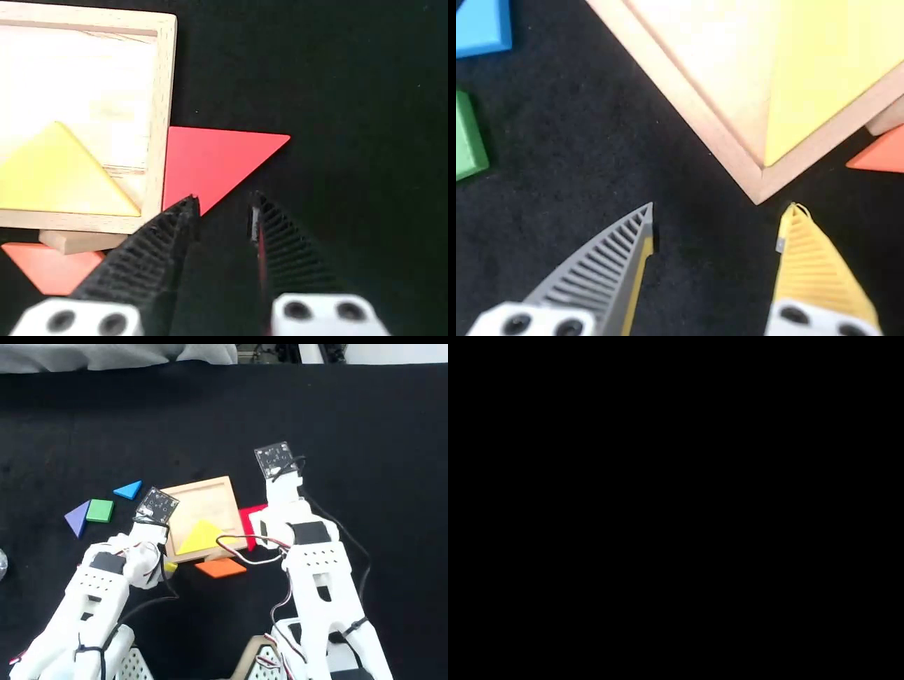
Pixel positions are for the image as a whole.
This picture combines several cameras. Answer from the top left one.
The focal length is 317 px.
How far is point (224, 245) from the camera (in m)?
0.183
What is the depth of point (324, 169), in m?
0.188
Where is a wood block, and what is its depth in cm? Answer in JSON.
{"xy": [76, 242], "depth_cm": 15.8}
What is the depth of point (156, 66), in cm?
18.2
